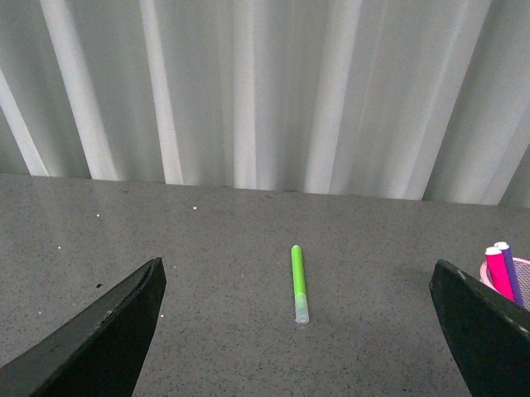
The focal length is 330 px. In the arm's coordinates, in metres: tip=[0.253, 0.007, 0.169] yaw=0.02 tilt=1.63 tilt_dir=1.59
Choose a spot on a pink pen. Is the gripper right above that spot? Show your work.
Pink pen: pixel (493, 254)
Where the gripper would land: below the image
Error right in the image ≈ 0.228 m
Error up in the image ≈ 0.193 m
Image right, in the arm's axes = (cos(yaw), sin(yaw)) = (cos(0.02), sin(0.02)) = (1.000, 0.020)
Image up, in the arm's axes = (-sin(yaw), cos(yaw)) = (-0.020, 1.000)
Move = error right · image right + error up · image up = 0.228 · (1.000, 0.020) + 0.193 · (-0.020, 1.000) = (0.224, 0.198) m
New position = tip + move = (0.253, 0.007) + (0.224, 0.198) = (0.477, 0.205) m
Length of the move = √(0.224² + 0.198²) = 0.299 m
Lined up (within 0.02 m)? 0.299 ≥ 0.02, so no
